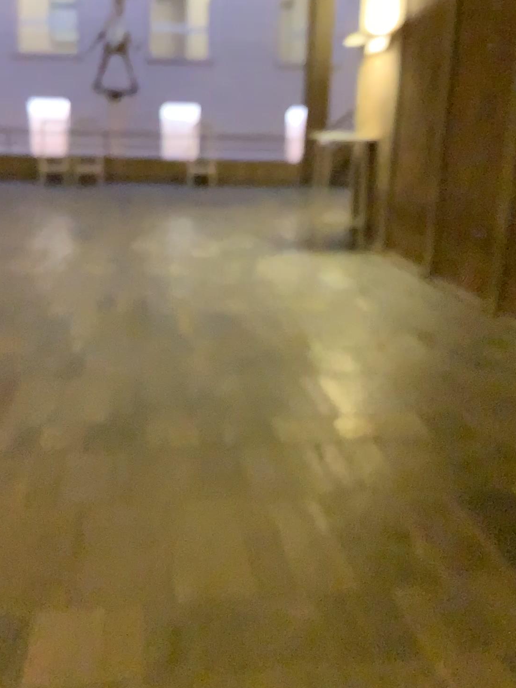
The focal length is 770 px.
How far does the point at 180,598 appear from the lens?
223 centimetres

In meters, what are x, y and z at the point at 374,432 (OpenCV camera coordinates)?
(0.52, 0.40, 3.46)

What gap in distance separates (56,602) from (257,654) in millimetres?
599

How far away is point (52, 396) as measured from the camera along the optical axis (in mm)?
3734

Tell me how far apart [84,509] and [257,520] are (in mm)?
605

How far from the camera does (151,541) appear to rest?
251 centimetres

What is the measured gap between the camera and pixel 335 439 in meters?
3.37

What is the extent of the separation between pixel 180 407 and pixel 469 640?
6.21 feet

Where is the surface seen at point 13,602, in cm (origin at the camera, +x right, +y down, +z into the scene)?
(-69, 73, 218)

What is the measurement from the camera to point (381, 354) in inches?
182

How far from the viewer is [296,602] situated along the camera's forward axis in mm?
2241

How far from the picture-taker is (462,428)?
11.6ft

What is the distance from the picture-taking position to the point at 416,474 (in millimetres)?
3069

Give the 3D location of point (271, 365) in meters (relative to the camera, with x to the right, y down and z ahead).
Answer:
(0.08, 0.12, 4.35)

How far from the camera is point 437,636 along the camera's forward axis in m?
2.12
